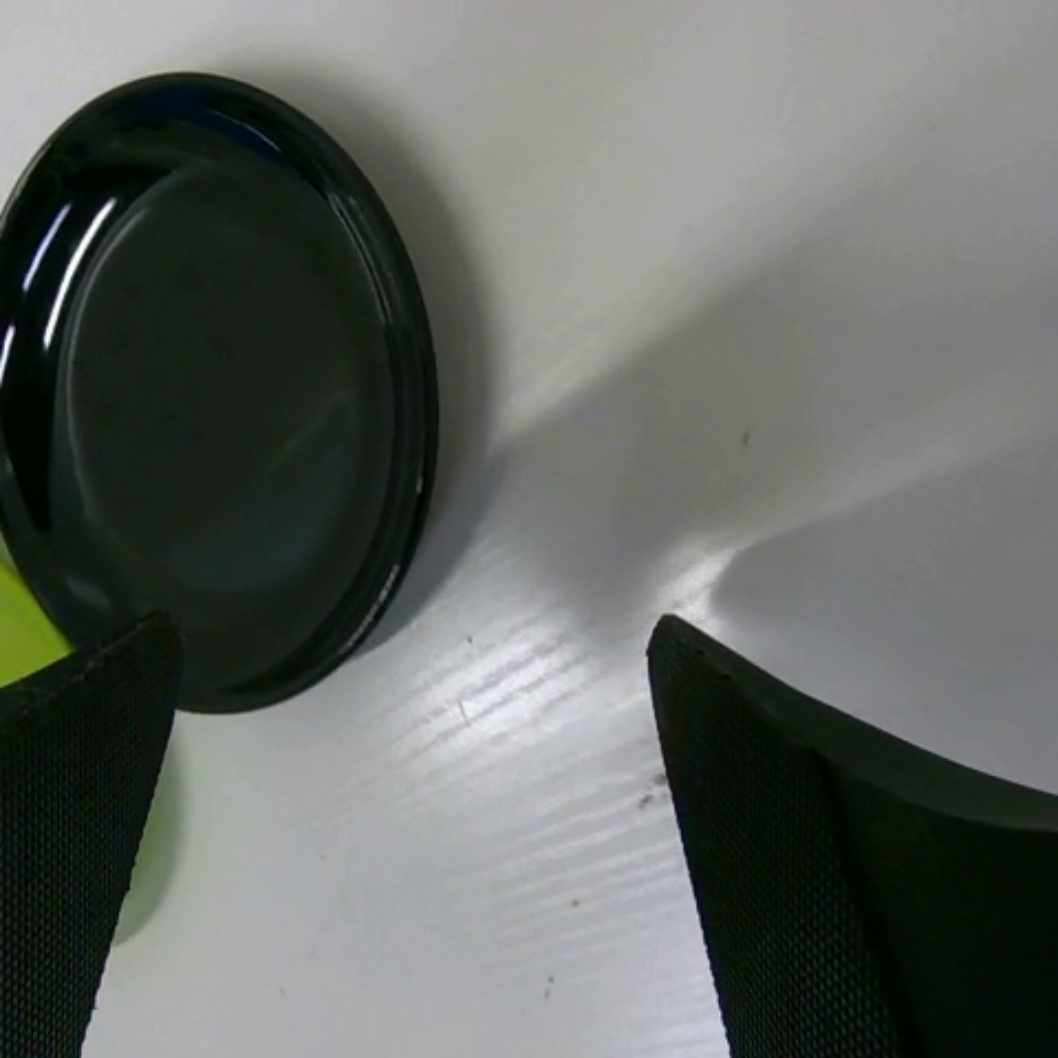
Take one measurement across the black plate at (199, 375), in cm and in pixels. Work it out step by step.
Real span ≈ 14.7 cm
Edges: (204, 76), (204, 713)
Span in the image = 713 - 76 = 637 px
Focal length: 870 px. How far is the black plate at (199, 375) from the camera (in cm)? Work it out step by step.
Depth = focal length × real span / span in the image = 870 × 14.7 / 637 = 20.1 cm
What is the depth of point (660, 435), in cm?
16.6
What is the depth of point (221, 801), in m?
0.24
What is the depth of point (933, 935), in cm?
6.2
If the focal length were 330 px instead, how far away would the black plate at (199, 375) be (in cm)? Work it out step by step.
Depth = focal length × real span / span in the image = 330 × 14.7 / 637 = 7.6 cm
